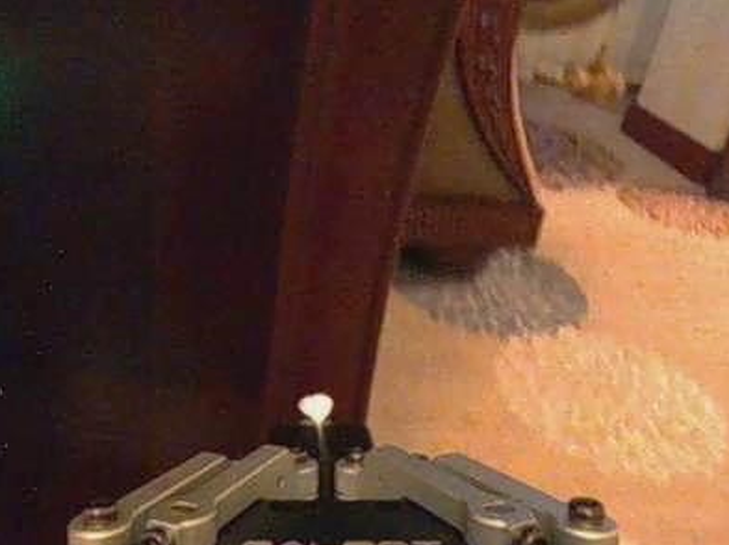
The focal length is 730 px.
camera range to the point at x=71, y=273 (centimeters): 38.3
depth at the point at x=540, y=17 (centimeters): 110.1
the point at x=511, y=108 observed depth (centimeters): 115.3
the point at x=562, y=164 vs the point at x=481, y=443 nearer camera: point at x=481, y=443
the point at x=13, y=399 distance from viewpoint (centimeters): 41.3
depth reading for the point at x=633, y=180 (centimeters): 193.7
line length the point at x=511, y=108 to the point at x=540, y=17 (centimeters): 13.7
